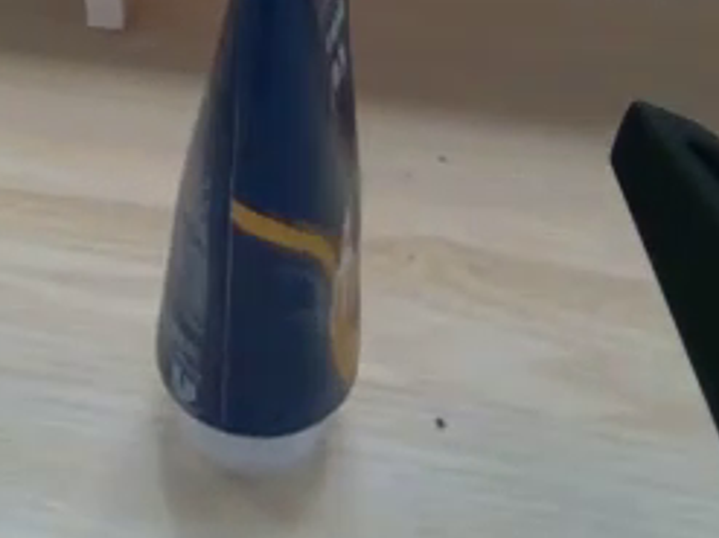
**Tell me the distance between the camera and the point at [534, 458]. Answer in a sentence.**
In this image, the depth of the point at [534, 458] is roughly 30.3 cm.

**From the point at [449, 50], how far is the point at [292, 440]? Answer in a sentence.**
As the crow flies, the point at [449, 50] to the point at [292, 440] is 24.1 cm.

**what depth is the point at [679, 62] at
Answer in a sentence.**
The picture puts the point at [679, 62] at a depth of 46.0 cm.

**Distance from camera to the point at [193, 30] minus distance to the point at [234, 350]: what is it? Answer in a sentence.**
The front-to-back separation from the point at [234, 350] back to the point at [193, 30] is 20.5 cm.

